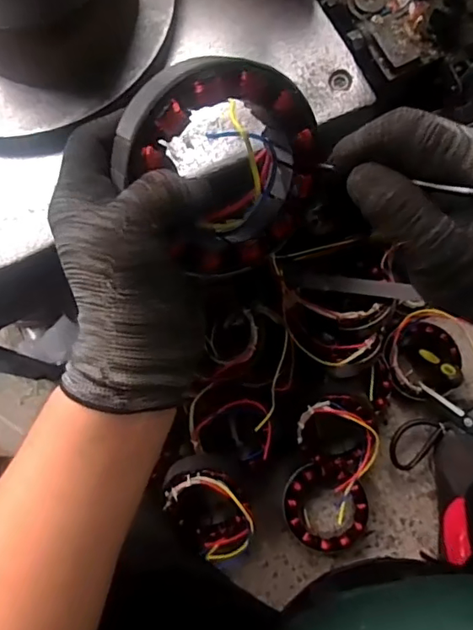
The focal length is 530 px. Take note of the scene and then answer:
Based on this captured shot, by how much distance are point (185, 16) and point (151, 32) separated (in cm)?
4.5

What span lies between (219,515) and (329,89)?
555 millimetres

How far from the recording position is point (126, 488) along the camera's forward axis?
0.936 feet

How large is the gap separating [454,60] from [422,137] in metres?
0.380

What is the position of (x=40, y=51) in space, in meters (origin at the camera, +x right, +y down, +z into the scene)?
(-0.145, -0.196, 0.376)

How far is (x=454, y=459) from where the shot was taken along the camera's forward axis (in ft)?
2.513

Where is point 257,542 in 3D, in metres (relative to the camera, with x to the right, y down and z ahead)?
(0.029, 0.325, 0.787)

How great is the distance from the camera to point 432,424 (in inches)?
31.37

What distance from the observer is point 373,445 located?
72.0cm

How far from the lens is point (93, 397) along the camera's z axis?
255mm

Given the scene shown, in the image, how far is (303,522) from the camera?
77.8 centimetres

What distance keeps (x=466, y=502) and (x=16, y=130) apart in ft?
2.184

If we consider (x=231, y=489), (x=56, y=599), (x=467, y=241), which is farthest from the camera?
(x=231, y=489)

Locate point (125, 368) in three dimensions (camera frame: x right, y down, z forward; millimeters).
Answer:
(-53, 25, 253)

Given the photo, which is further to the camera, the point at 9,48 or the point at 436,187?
the point at 9,48

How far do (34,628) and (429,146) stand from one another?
30.1cm

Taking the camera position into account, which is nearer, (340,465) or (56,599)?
(56,599)

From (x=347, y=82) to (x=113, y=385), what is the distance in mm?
337

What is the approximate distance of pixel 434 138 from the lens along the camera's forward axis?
24.5 cm

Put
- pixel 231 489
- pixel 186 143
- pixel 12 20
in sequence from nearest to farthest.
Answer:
pixel 12 20
pixel 186 143
pixel 231 489

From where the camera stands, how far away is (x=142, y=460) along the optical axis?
0.288 m

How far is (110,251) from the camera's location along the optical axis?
0.233 m

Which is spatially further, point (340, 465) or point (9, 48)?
point (340, 465)
